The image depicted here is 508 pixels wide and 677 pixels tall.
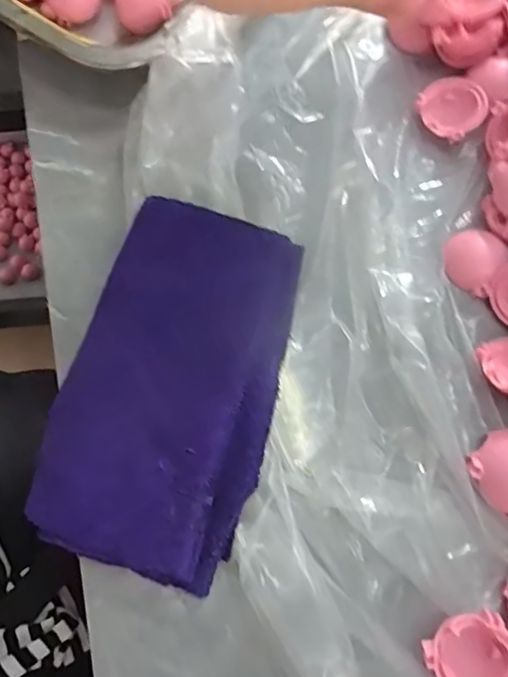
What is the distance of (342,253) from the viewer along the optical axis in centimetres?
26.3

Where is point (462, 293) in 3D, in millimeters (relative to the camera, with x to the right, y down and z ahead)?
(96, -22, 266)

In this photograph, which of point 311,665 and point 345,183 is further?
point 345,183

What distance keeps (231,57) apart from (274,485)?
0.652ft

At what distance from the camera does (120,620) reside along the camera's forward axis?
8.70 inches

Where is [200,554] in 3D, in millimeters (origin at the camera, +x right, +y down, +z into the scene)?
(-21, 82, 220)

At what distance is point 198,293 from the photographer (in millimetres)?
238

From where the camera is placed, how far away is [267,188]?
27.4 centimetres

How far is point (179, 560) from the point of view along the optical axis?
21.9 centimetres

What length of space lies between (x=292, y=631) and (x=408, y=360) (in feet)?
0.369

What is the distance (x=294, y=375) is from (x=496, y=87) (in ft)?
0.574

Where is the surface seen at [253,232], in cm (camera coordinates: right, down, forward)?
(0.0, -4.7, 24.6)

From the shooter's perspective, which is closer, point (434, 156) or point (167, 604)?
point (167, 604)

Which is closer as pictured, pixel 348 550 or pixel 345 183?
pixel 348 550

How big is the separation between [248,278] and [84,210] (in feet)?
0.305

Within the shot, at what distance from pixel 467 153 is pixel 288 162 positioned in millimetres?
90

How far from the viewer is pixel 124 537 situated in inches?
8.69

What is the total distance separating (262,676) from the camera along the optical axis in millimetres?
219

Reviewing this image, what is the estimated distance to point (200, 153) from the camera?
25.9 centimetres

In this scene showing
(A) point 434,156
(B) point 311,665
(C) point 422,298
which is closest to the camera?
(B) point 311,665

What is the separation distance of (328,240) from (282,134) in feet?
0.201

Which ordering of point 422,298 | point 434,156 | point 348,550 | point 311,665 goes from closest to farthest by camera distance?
1. point 311,665
2. point 348,550
3. point 422,298
4. point 434,156

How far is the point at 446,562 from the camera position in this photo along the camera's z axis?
0.232m
